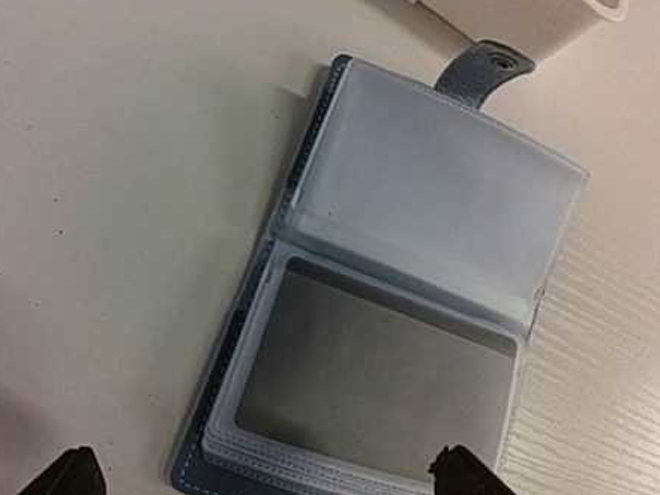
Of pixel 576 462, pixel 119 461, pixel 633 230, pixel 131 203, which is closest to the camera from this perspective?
pixel 119 461

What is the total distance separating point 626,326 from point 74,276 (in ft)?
0.72

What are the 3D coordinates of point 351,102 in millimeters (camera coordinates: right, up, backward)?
(7, 46, -160)

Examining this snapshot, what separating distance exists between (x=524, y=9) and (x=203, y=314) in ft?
0.54

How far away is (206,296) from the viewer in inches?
6.13

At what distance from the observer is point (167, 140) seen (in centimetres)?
16.4

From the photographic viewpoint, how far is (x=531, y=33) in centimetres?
18.8

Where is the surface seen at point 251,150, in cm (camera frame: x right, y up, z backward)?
(-2.7, 3.3, -17.2)

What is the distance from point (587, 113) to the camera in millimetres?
227

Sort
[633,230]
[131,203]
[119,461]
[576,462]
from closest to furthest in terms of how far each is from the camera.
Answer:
1. [119,461]
2. [131,203]
3. [576,462]
4. [633,230]

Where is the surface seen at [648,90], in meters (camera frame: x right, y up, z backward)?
(0.189, 0.087, -0.251)

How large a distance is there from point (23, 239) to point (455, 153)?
0.472 feet

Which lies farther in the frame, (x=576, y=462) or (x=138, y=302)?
(x=576, y=462)

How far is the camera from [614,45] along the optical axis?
252 mm

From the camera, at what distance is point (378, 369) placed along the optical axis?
0.493 ft

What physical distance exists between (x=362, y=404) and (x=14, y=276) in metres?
0.11

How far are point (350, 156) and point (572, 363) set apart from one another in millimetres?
122

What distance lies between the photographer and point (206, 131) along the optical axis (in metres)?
0.17

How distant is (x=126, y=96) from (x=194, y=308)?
0.08m

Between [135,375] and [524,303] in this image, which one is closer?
[135,375]

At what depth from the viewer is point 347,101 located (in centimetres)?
15.9

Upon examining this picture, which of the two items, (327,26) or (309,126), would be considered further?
(327,26)

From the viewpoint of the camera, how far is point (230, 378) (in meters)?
0.14
